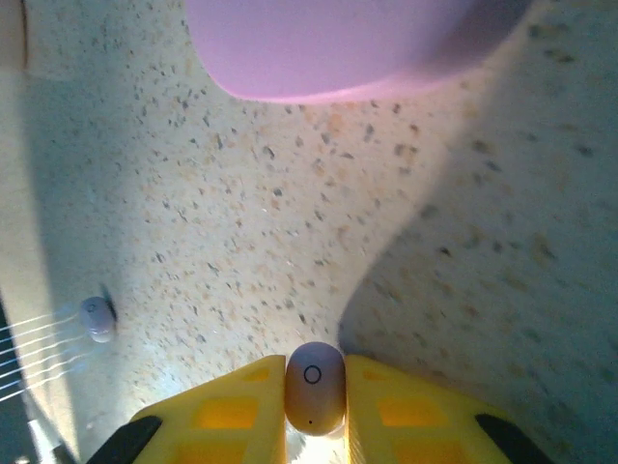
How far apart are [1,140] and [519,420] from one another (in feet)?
1.312

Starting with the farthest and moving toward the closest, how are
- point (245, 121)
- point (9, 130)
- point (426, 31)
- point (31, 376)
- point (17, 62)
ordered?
1. point (31, 376)
2. point (9, 130)
3. point (17, 62)
4. point (245, 121)
5. point (426, 31)

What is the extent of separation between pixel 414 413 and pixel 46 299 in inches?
14.28

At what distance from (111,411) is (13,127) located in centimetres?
22.0

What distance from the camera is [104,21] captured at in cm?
14.5

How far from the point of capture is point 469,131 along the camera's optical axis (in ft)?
0.213

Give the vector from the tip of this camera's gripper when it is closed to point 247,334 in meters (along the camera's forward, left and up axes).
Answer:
(0.033, 0.022, 0.002)

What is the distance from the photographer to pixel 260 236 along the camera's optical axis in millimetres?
110

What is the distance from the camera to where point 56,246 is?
26.8 cm

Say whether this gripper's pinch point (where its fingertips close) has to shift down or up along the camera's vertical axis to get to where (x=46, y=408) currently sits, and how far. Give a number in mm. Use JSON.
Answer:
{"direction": "down", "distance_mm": 185}

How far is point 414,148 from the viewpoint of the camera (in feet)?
0.238

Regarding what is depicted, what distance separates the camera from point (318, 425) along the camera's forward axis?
85mm

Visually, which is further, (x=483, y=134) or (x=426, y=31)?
(x=483, y=134)

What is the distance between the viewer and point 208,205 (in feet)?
0.410

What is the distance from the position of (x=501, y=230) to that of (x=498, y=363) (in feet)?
0.084

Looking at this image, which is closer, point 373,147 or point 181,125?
point 373,147

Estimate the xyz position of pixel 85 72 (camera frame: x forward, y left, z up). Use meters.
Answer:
(0.169, 0.101, 0.074)

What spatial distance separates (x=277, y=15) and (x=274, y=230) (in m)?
0.059

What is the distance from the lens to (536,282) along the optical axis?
2.49 inches

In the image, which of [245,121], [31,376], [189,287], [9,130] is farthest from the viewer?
[31,376]

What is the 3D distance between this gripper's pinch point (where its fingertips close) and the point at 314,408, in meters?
0.009

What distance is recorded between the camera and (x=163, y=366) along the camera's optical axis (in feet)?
0.597

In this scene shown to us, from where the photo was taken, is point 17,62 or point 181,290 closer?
point 181,290

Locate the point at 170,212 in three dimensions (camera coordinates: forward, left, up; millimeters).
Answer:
(143, 53, 9)

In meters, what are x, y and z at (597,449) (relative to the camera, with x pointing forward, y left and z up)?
(0.063, -0.048, -0.036)

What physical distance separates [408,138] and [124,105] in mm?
125

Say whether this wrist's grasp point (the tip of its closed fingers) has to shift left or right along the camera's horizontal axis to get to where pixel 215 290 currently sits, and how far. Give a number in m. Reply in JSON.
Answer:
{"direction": "left", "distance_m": 0.035}
